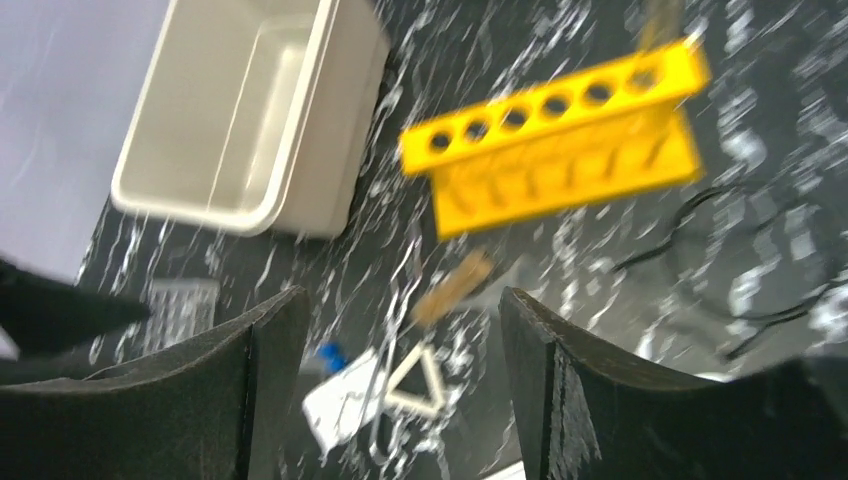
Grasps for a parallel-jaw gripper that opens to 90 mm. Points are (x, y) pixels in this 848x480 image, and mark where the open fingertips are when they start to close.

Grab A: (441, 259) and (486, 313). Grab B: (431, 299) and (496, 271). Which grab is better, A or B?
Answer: A

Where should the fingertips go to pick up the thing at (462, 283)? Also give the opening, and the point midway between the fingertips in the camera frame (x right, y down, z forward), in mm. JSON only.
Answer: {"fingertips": [[442, 275], [469, 310]], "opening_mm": 44, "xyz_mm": [30, 47, 419]}

